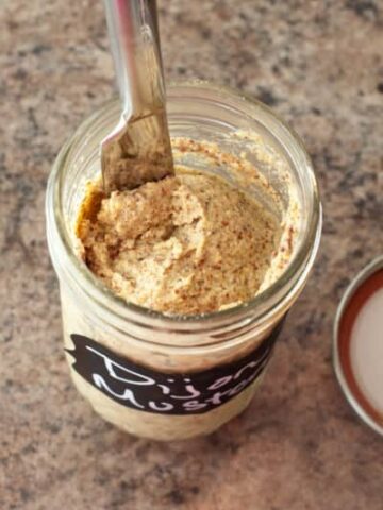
Input: Tell me how far into the scene the black label @ x=166, y=385 sits, measured from the camera. Measure in centimetres. Leave out the unit.
Output: 49.0
Input: The glass jar @ x=164, y=346 or point x=99, y=425, which one's closer?
Output: glass jar @ x=164, y=346
Input: How far off is the black label @ x=166, y=385 from the glass jar @ x=164, y=346 in centimetres? Leave out the unit.
Output: 2.8
Input: From this vantage point, how far off is the jar rim @ x=218, y=316 in centimetres? Leave out the unit.
Output: 45.2
Input: Depth estimate for point x=255, y=408, please. Measure in centimetres. Leave out the unit.
Output: 56.9
Input: If I drew a straight line from the jar rim @ x=218, y=316 to point x=255, y=408, how long would it be in centimetres? Leave out the unit.
Output: 12.5
Input: Find the distance between point x=10, y=46 and the camera. Measure in centimetres. Leave out the unit.
Output: 62.2
